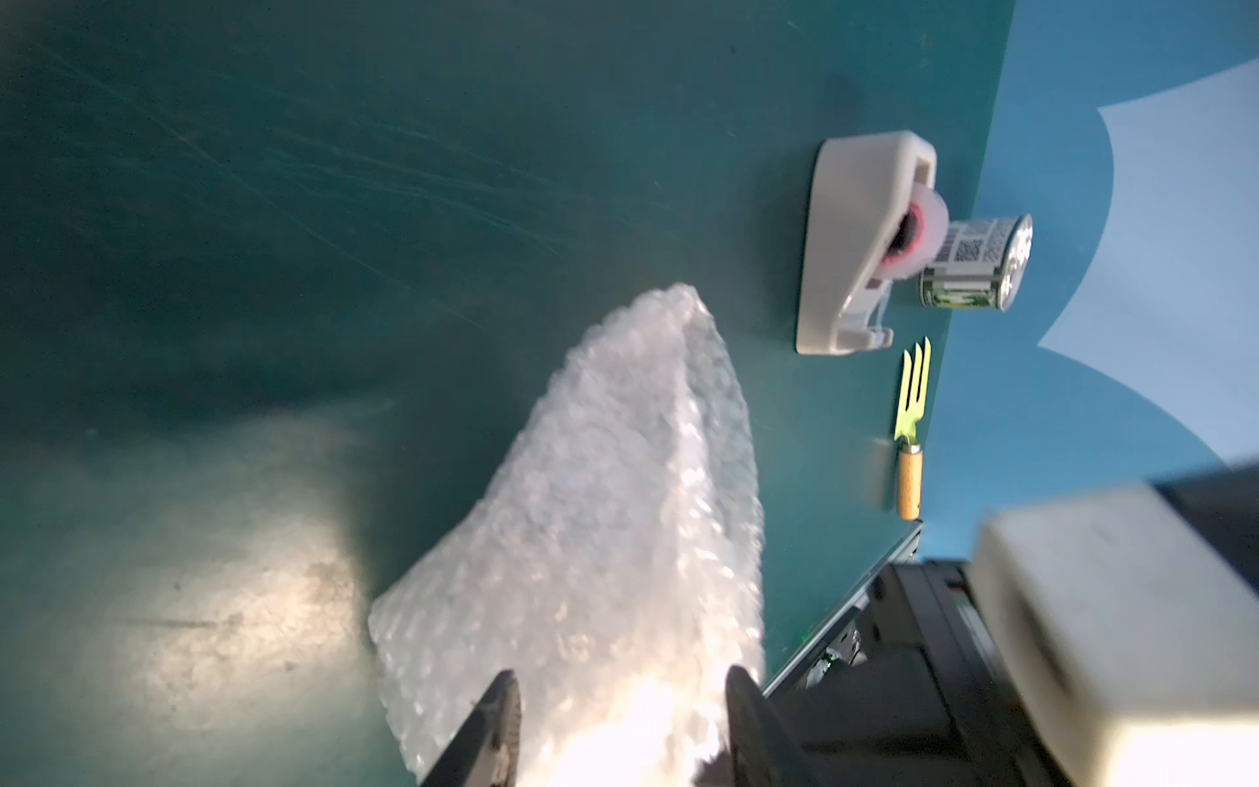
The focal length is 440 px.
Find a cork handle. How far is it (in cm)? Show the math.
Position in the image: (911, 452)
Edges: (907, 519), (910, 446)
Span in the image = √((910 - 907)² + (519 - 446)²) = 73 px
Physical span ≈ 8.5 cm
Distance from the camera = focal length × physical span / span in the image = 440 × 8.5 / 73 = 51.2 cm
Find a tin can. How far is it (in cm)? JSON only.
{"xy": [972, 277], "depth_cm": 38.5}
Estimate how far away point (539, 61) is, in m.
0.144
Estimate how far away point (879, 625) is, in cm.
14.5
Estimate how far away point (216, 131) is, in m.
0.101
